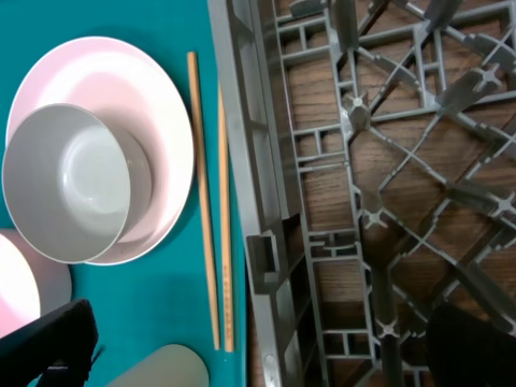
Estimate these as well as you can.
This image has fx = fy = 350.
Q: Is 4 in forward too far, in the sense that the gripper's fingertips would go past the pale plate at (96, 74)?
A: No.
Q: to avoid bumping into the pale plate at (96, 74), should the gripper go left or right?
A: Right.
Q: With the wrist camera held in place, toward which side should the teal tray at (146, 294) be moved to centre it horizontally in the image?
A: Right.
